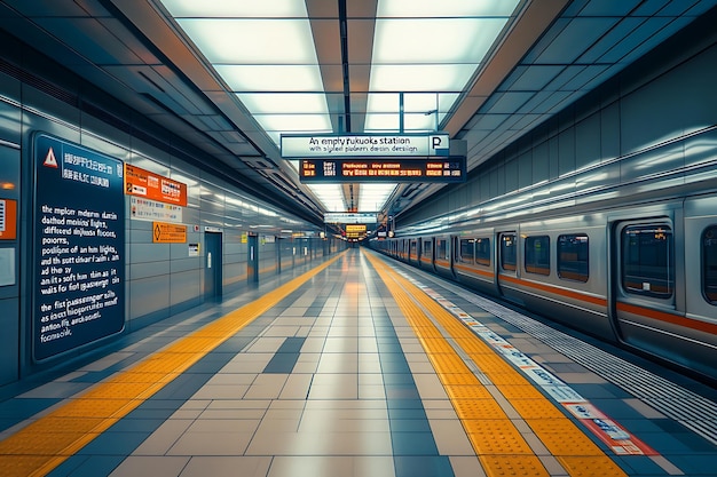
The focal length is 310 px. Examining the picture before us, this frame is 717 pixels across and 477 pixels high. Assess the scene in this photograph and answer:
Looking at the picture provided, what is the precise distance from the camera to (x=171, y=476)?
6.99 feet

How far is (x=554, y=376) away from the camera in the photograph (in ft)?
11.6

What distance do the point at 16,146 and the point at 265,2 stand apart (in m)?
3.20

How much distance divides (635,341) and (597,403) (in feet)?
5.71

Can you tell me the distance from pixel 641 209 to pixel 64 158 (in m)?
7.35

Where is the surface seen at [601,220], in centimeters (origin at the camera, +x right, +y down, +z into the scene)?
(354, -27, 446)

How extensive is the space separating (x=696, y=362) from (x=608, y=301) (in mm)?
1200

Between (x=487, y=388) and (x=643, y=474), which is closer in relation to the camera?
(x=643, y=474)

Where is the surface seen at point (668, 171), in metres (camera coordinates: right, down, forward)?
(3.76, -0.82, 3.71)

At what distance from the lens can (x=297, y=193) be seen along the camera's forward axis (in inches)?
531

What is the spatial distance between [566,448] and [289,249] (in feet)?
52.9

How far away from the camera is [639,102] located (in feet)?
13.8

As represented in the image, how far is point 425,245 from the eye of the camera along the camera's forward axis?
16.0m

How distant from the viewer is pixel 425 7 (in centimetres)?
326

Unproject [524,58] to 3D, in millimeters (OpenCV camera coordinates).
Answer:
(2088, -2268, 3861)

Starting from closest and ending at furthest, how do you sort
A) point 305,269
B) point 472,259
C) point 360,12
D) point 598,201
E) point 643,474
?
1. point 643,474
2. point 360,12
3. point 598,201
4. point 472,259
5. point 305,269

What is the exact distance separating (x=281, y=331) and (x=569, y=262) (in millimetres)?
5103

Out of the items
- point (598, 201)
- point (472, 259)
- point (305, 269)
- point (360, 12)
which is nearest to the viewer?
point (360, 12)

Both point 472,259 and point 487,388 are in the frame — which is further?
point 472,259

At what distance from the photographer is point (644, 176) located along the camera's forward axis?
404 cm

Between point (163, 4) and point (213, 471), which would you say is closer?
point (213, 471)

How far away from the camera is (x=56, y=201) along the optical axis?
382cm

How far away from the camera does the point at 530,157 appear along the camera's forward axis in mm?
7008
